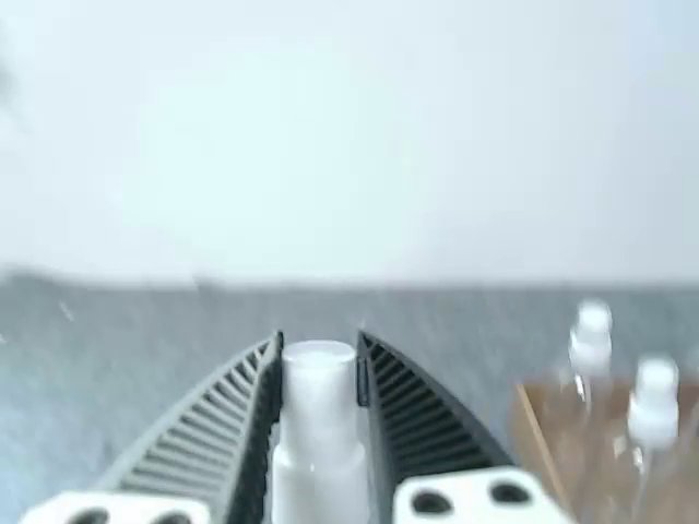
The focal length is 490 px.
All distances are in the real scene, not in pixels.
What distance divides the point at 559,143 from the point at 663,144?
4.30 inches

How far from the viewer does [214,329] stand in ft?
1.76

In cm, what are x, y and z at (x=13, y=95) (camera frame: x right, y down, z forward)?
(-38.3, -19.4, 56.3)

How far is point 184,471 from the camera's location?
0.08 meters

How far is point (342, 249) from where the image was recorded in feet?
2.09

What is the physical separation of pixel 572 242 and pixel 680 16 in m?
0.26

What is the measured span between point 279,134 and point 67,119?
241 millimetres

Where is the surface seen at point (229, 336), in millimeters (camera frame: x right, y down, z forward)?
(-127, 76, 526)

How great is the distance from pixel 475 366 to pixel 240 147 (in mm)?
356

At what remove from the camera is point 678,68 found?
1.590ft

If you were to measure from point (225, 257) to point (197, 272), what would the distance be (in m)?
0.05

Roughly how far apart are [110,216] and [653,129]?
2.133 feet

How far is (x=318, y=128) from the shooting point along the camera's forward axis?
55.6cm

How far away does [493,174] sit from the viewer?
57.9 centimetres

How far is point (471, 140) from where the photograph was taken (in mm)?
556

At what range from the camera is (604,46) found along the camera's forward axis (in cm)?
48.3

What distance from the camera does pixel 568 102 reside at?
1.704ft

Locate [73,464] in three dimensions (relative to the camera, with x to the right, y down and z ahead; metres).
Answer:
(-0.232, 0.169, 0.418)
